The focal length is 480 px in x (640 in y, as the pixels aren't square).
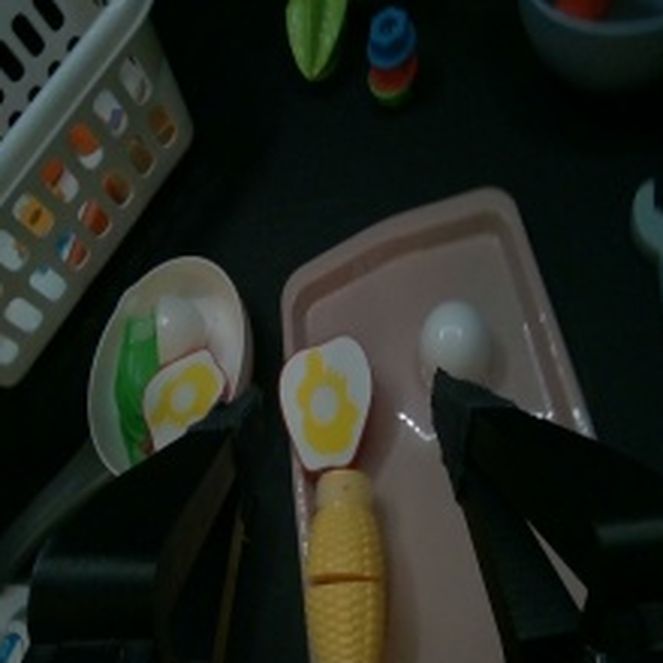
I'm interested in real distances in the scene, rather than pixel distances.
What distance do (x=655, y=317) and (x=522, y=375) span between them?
6.6cm

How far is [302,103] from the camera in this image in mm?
390

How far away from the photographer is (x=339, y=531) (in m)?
0.228

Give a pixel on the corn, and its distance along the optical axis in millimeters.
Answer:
(348, 574), 218 millimeters

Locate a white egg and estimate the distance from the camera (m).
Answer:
(462, 333), 0.244 m

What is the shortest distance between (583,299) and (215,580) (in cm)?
22.2

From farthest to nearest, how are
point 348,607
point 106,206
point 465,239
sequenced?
point 106,206, point 465,239, point 348,607

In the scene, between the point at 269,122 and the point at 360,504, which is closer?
the point at 360,504

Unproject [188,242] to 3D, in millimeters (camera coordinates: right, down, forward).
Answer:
(-116, -54, 383)

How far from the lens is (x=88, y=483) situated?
0.292 m

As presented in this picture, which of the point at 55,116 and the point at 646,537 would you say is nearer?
the point at 646,537

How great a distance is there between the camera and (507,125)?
1.014 feet

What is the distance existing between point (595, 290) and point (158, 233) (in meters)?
0.326

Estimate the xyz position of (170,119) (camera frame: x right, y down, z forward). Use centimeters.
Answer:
(-13.4, -13.2, 39.2)

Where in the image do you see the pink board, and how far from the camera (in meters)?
(495, 293), 0.270 meters

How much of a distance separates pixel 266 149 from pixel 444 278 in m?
0.180

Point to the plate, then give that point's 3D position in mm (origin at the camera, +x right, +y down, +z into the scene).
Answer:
[125, 317], at (-146, -7, 330)

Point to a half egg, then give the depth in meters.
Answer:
(326, 402), 0.262 meters

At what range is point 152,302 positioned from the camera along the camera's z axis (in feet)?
1.072

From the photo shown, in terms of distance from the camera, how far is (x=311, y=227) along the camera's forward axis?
340mm

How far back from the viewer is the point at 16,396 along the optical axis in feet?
1.295

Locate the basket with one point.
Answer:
[28,113]

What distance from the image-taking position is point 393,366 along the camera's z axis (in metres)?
0.279
